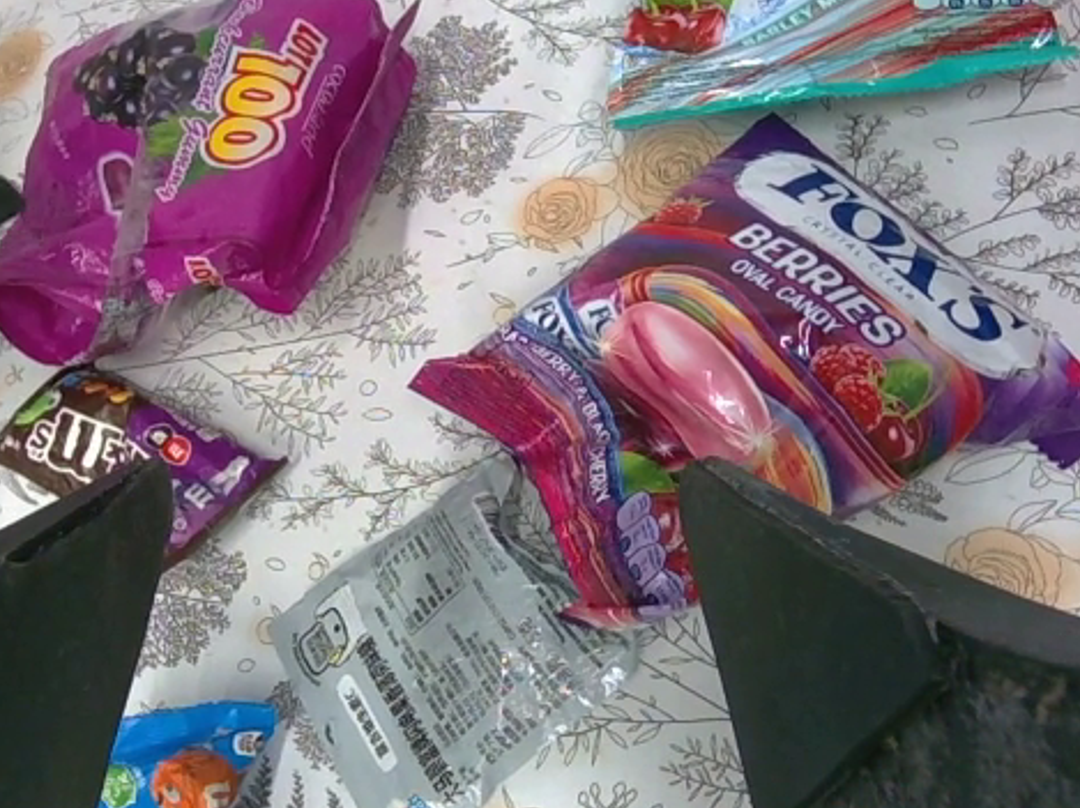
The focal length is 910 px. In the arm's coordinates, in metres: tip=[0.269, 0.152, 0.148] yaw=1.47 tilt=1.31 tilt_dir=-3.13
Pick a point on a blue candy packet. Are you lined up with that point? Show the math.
Blue candy packet: at (178, 763)
Where the gripper would land if lowered straight down: (585, 590)
Offset right in the picture ≈ -0.123 m
Offset up in the picture ≈ -0.044 m
Picture right, in the arm's axes = (cos(yaw), sin(yaw)) = (cos(1.47), sin(1.47)) = (0.101, 0.995)
Picture up, in the arm's axes = (-sin(yaw), cos(yaw)) = (-0.995, 0.101)
Move = offset right · picture right + offset up · picture up = -0.123 · (0.101, 0.995) + (-0.044) · (-0.995, 0.101) = (0.031, -0.127) m
New position = tip + move = (0.269, 0.152) + (0.031, -0.127) = (0.300, 0.025) m
Length of the move = √(0.031² + (-0.127)²) = 0.131 m
Lined up (within 0.02 m)? 0.131 ≥ 0.02, so no
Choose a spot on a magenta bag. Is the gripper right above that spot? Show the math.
Magenta bag: at (215, 134)
Where the gripper would land if lowered straight down: (585, 590)
Offset right in the picture ≈ -0.102 m
Offset up in the picture ≈ 0.146 m
Picture right, in the arm's axes = (cos(yaw), sin(yaw)) = (cos(1.47), sin(1.47)) = (0.101, 0.995)
Picture up, in the arm's axes = (-sin(yaw), cos(yaw)) = (-0.995, 0.101)
Move = offset right · picture right + offset up · picture up = -0.102 · (0.101, 0.995) + 0.146 · (-0.995, 0.101) = (-0.156, -0.087) m
New position = tip + move = (0.269, 0.152) + (-0.156, -0.087) = (0.113, 0.065) m
Length of the move = √((-0.156)² + (-0.087)²) = 0.179 m
Lined up (within 0.02 m)? 0.179 ≥ 0.02, so no
